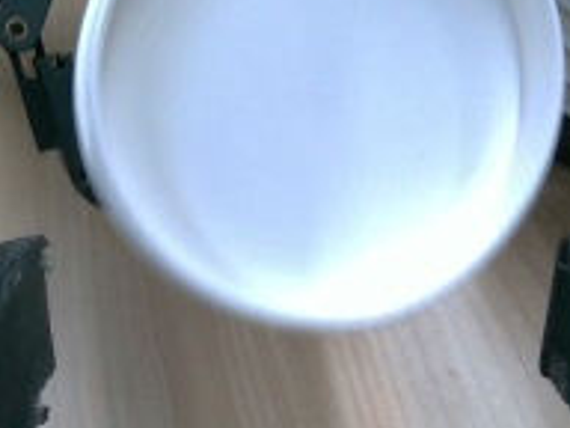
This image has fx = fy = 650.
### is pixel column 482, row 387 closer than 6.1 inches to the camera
No

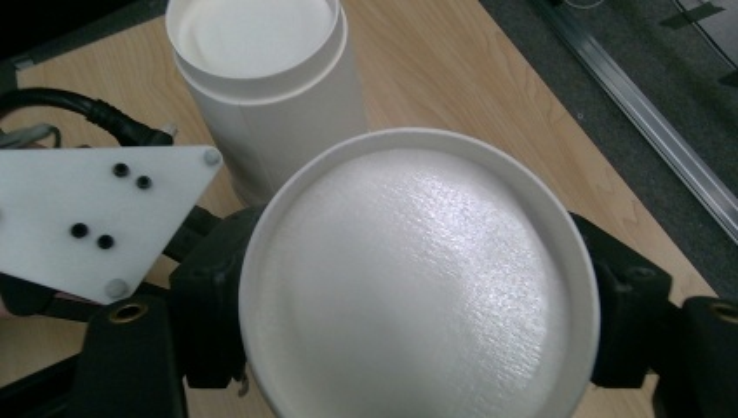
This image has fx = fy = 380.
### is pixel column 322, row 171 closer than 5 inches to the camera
Yes

